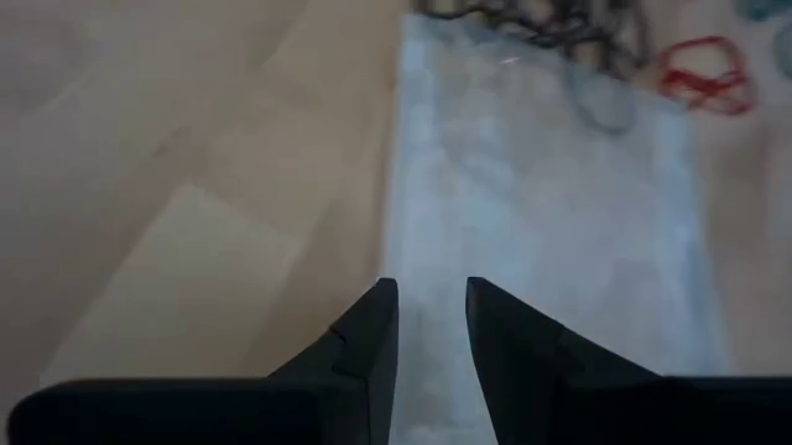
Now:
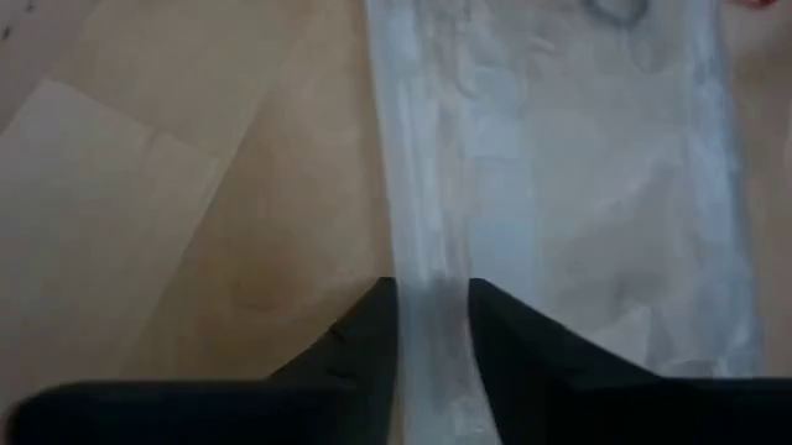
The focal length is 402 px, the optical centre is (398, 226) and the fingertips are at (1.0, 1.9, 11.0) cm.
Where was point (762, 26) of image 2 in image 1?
[736, 129]
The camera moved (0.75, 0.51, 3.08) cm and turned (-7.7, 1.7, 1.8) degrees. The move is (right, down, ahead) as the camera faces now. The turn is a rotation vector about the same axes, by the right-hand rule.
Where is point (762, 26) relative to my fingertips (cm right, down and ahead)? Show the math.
Same point in image 1: (736, 129)
Lens distortion: small
Without the rotation = (736, 129) rotated by (7.7, -1.7, -1.8) degrees = (726, 62)
Shift in x = 726 − 762 = -36 px
Pixels from centre = 726 − 398 = 328 px
Depth = (focal length × move right − pixels from centre × move ahead) / shift = (402 × 0.75 − 328 × 3.08) / (-36) = (301.5 − 1010.24) / (-36) = -708.74 / (-36) = 19.7 cm
Right of the camera ≈ 18.1 cm
Down from the camera ≈ -9.9 cm
From the fingertips = (right, down, depth) − fingertips = (18.1, -9.9, 19.7) − (1.0, 1.9, 11.0) = (17.1, -11.8, 8.7) cm
Is that point where the fingertips would close? no
